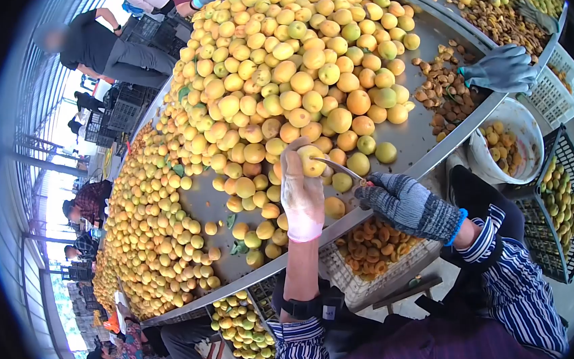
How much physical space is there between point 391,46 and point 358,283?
76.4 centimetres

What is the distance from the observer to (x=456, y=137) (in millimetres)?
274

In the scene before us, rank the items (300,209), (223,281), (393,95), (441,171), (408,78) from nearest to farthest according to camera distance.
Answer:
(300,209)
(393,95)
(408,78)
(223,281)
(441,171)

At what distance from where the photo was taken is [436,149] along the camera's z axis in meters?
0.29

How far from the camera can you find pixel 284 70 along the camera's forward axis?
39.2 cm

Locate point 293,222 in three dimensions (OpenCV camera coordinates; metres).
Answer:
(0.008, 0.059, 0.281)

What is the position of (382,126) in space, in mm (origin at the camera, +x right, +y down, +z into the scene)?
(209, -116, 411)

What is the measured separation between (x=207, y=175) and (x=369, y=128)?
1.710 feet

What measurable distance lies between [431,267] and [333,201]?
1.895ft

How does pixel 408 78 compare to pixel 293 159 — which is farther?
pixel 408 78

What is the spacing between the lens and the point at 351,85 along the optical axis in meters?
0.38

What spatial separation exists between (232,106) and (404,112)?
0.38 metres

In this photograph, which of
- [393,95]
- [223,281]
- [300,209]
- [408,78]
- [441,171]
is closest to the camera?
[300,209]

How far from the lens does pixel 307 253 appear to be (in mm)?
292

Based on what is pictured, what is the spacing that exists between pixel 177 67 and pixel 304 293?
73.8 cm

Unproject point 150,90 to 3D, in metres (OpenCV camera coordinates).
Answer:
(-1.414, -0.889, 1.646)

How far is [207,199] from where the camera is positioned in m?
0.64

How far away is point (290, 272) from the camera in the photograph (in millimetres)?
296

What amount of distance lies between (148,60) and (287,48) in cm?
157.9

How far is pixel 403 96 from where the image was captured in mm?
353

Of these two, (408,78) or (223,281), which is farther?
(223,281)

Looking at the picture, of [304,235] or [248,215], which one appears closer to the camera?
[304,235]

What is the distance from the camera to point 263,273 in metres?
0.44
